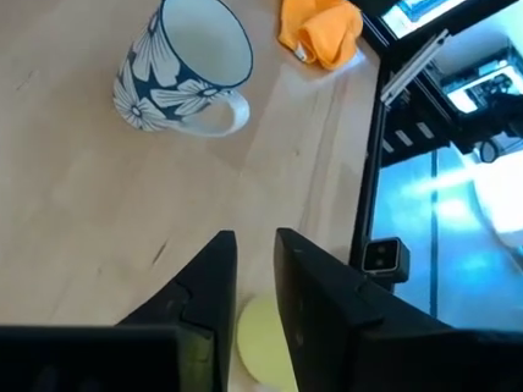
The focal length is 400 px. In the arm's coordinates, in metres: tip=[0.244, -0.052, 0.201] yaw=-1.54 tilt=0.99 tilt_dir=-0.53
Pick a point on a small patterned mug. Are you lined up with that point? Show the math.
Small patterned mug: at (186, 68)
Spot straight below the gripper: (25, 311)
Offset right in the image ≈ 0.045 m
Offset up in the image ≈ 0.152 m
Image right, in the arm's axes = (cos(yaw), sin(yaw)) = (cos(-1.54), sin(-1.54)) = (0.031, -1.000)
Image up, in the arm's axes = (-sin(yaw), cos(yaw)) = (1.000, 0.031)
Move = offset right × image right + offset up × image up = 0.045 × (0.031, -1.000) + 0.152 × (1.000, 0.031) = (0.153, -0.040) m
Target = tip + move = (0.244, -0.052) + (0.153, -0.040) = (0.397, -0.092) m
Distance to move = √(0.153² + (-0.040)²) = 0.158 m
Lined up (within 0.02 m)? 0.158 ≥ 0.02, so no
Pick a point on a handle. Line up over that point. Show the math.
Handle: at (191, 125)
Spot straight below the gripper: (25, 311)
Offset right in the image ≈ 0.095 m
Offset up in the image ≈ 0.158 m
Image right, in the arm's axes = (cos(yaw), sin(yaw)) = (cos(-1.54), sin(-1.54)) = (0.031, -1.000)
Image up, in the arm's axes = (-sin(yaw), cos(yaw)) = (1.000, 0.031)
Move = offset right × image right + offset up × image up = 0.095 × (0.031, -1.000) + 0.158 × (1.000, 0.031) = (0.161, -0.090) m
Target = tip + move = (0.244, -0.052) + (0.161, -0.090) = (0.405, -0.142) m
Distance to move = √(0.161² + (-0.090)²) = 0.184 m
Lined up before the move (within 0.02 m)? 0.184 ≥ 0.02, so no
